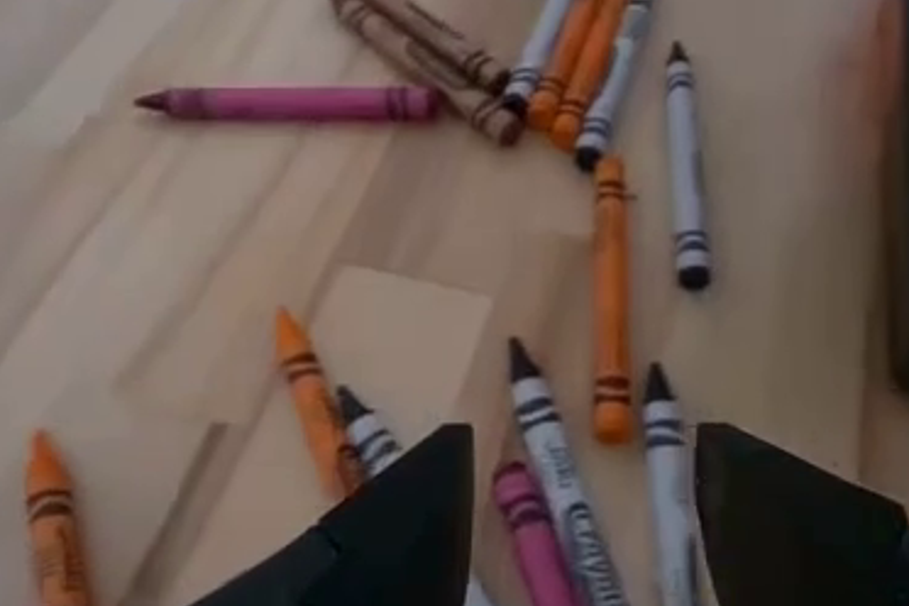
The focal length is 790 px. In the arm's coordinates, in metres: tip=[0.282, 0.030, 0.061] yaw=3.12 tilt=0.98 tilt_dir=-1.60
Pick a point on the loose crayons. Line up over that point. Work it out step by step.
Loose crayons: pixel (570, 62)
Going straight down, the gripper lands at: (575, 601)
Offset right in the picture: about 0.004 m
Offset up in the picture: about 0.160 m
Picture right, in the arm's axes = (cos(yaw), sin(yaw)) = (cos(3.12), sin(3.12)) = (-1.000, 0.022)
Picture up, in the arm's axes = (-sin(yaw), cos(yaw)) = (-0.022, -1.000)
Move = offset right * picture right + offset up * picture up = 0.004 * (-1.000, 0.022) + 0.160 * (-0.022, -1.000) = (-0.008, -0.160) m
New position = tip + move = (0.282, 0.030) + (-0.008, -0.160) = (0.274, -0.130) m
Distance to move = sqrt((-0.008)^2 + (-0.160)^2) = 0.160 m
Already lined up (within 0.02 m)? 0.160 >= 0.02, so no
